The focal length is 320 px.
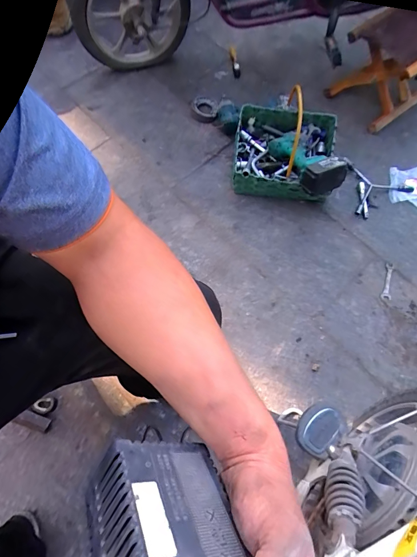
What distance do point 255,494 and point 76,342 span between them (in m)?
0.238

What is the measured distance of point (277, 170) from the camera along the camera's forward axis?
3.415 feet

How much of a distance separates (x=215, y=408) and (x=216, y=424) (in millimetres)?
12

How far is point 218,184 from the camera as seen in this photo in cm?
107.7

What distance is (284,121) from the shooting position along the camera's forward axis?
107.0 centimetres

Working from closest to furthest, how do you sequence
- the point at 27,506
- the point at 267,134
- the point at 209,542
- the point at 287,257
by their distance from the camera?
the point at 209,542
the point at 27,506
the point at 287,257
the point at 267,134

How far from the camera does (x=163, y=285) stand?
11.66 inches

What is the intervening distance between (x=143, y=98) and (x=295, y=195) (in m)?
0.686

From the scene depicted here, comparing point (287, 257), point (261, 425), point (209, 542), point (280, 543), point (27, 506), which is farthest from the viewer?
point (287, 257)

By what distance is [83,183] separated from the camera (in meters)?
0.270

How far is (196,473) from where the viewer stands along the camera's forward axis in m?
0.266

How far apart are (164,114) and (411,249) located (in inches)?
37.75

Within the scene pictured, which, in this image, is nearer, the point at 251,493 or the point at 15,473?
the point at 251,493

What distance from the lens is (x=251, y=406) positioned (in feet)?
0.886

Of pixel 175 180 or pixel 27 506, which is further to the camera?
pixel 175 180

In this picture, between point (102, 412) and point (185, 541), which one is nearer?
point (185, 541)

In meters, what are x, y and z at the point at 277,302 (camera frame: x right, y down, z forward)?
(0.199, 0.069, 0.929)

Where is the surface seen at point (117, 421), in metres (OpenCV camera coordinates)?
(-0.224, 0.350, 0.797)

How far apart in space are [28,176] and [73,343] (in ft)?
0.634

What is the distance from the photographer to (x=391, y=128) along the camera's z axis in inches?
46.30

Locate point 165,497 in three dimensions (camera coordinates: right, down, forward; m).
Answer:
(-0.030, 0.157, 0.232)

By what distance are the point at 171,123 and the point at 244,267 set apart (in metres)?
0.636

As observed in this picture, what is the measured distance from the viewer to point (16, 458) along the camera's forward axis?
78.9cm
